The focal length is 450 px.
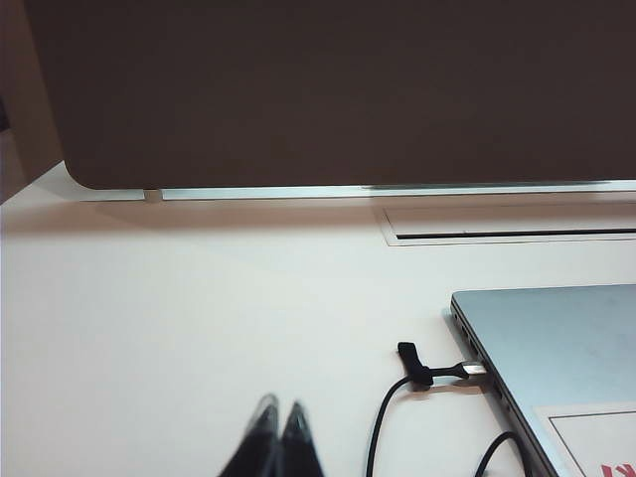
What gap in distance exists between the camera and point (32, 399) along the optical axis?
1.019 feet

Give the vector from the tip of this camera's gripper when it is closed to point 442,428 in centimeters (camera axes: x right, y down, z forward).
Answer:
(8.4, 8.3, 19.5)

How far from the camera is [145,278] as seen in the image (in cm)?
45.3

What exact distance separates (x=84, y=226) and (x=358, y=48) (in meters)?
0.400

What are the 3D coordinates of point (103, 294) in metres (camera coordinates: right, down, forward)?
(-0.210, 0.052, 0.427)

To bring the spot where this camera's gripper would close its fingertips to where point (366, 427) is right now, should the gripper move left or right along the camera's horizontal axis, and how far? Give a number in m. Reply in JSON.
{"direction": "right", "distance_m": 0.035}

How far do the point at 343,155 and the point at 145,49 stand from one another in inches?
10.66

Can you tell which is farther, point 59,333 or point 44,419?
point 59,333

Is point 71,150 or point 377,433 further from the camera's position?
point 71,150

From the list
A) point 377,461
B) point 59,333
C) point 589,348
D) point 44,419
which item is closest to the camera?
point 377,461

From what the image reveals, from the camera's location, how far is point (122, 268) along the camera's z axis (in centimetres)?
47.2

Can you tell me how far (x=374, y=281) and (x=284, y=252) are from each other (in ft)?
0.368

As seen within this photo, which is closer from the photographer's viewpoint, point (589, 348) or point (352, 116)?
point (589, 348)

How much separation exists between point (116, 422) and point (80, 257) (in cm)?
25.6

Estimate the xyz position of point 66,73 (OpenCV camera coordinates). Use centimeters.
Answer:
(-30.7, -19.7, 53.4)

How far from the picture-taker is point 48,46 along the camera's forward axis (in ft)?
1.697

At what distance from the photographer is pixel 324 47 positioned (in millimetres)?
539

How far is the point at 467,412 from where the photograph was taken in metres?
0.302

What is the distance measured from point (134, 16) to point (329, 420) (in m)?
0.478

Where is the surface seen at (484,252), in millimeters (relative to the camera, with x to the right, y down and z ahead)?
(177, 15, 506)

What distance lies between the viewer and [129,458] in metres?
0.270

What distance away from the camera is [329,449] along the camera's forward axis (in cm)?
27.6

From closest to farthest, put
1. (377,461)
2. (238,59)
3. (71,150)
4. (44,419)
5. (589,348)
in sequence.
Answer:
(377,461) → (44,419) → (589,348) → (238,59) → (71,150)

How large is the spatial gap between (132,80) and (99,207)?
0.593ft

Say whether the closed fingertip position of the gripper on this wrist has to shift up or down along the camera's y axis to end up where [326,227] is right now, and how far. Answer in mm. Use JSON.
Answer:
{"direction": "up", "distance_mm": 54}

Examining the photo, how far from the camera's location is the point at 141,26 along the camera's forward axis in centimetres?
51.3

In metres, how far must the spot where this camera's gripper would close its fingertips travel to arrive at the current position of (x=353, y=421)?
0.217
